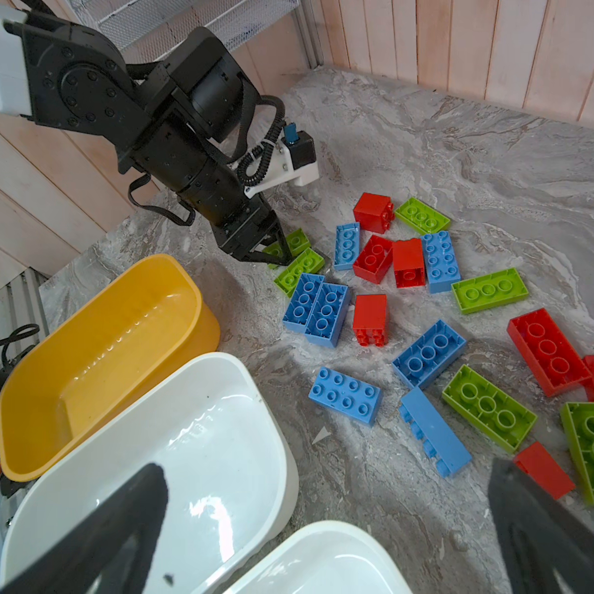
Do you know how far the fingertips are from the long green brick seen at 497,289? 0.302 metres
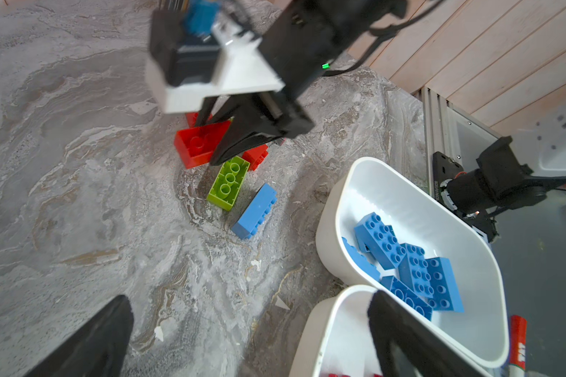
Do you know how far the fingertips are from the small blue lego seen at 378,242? 0.285 metres
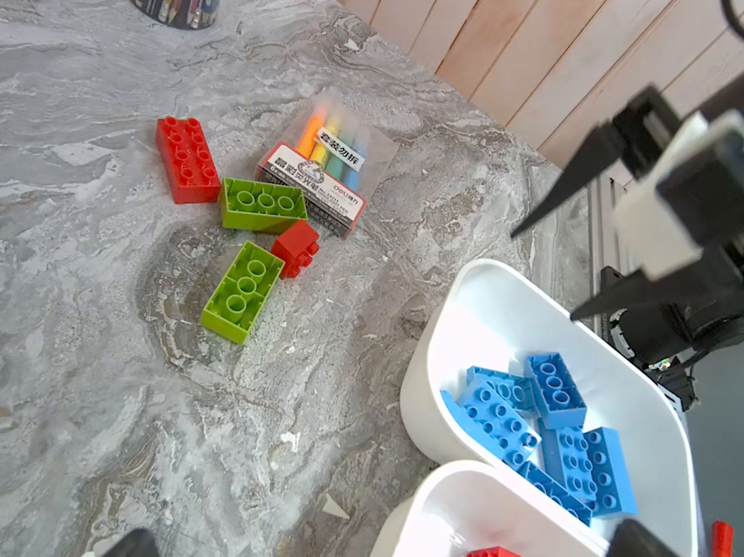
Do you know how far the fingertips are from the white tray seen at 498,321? 0.345 metres
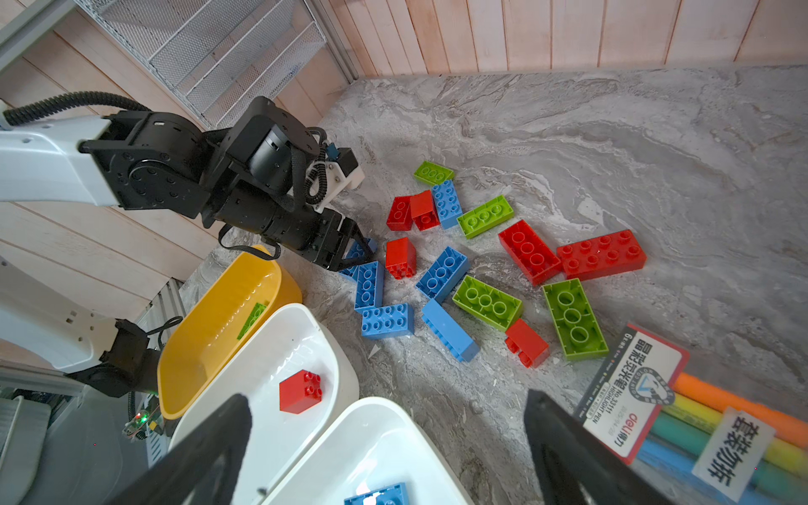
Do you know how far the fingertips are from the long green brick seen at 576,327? 0.230 metres
